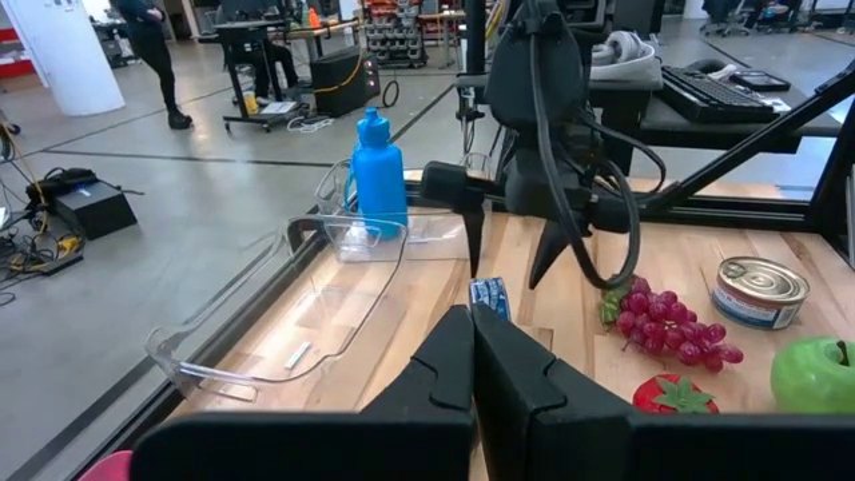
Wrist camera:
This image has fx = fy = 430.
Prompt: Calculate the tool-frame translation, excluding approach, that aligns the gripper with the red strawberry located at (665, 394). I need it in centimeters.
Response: It's 17.5cm right and 17.3cm down in the gripper's frame.

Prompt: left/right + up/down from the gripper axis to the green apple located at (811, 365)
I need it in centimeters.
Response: To line the gripper up with the green apple located at (811, 365) in its own frame, it should move 30.2cm right and 15.9cm down.

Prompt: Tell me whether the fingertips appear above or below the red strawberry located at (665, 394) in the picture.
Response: In the picture, the fingertips are above the red strawberry located at (665, 394).

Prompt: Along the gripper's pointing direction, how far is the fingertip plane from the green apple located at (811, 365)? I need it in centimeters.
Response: It's 20.2cm.

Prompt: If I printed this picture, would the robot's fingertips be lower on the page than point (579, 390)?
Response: No.

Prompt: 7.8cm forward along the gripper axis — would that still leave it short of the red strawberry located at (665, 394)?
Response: yes

